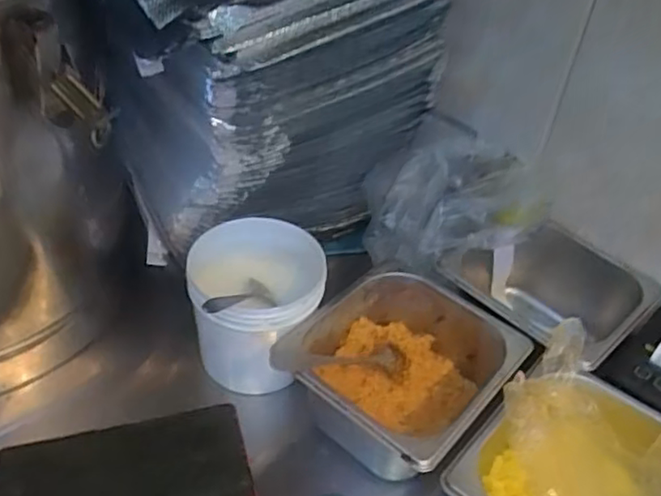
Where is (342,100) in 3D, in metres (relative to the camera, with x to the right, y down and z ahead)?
(0.011, -0.144, 0.635)

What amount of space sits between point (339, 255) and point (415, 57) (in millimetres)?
244

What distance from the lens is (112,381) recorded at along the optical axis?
0.710 meters

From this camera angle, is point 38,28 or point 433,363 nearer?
point 38,28

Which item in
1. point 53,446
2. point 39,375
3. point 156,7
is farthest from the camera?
point 39,375

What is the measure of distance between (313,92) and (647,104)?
0.319 metres

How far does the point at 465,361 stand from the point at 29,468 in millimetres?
383

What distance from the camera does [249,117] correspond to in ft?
1.912

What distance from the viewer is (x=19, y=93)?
48.1 centimetres

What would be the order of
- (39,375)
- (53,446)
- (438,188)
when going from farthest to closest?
(438,188), (39,375), (53,446)

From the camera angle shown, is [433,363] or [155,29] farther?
[433,363]

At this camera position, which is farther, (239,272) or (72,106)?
(239,272)

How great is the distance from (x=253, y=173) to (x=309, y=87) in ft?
0.312

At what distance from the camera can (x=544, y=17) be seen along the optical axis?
684mm

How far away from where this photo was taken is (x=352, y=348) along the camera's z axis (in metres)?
0.616

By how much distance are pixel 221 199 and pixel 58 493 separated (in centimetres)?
28.3

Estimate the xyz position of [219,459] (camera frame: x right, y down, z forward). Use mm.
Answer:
(-89, 171, 525)

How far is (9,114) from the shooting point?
59.5 cm

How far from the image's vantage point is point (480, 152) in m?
0.716

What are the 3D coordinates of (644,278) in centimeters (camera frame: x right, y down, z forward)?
(31.4, 3.0, 65.1)

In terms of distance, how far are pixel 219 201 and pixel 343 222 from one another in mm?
187

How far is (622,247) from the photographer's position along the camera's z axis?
0.662 meters

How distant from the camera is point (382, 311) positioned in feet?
2.106
